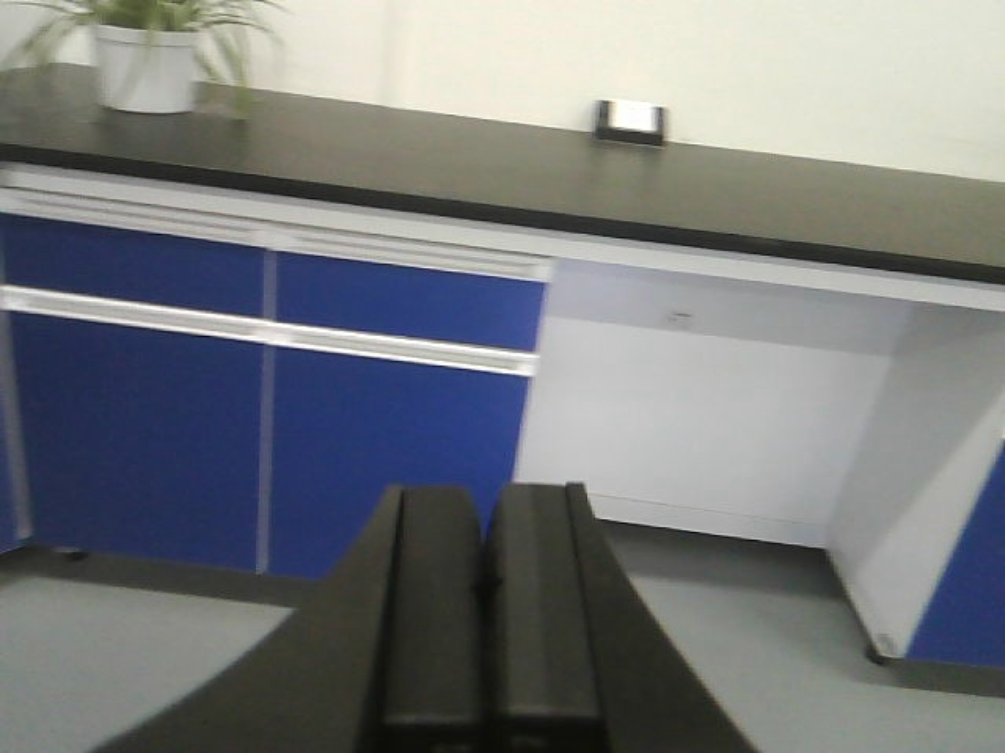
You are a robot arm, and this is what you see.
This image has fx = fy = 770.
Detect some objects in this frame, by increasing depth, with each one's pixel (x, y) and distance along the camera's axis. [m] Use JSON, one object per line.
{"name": "blue cabinet", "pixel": [347, 429], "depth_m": 1.186}
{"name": "blue cabinet", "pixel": [138, 441], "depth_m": 1.213}
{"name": "blue cabinet", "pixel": [963, 622], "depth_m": 1.265}

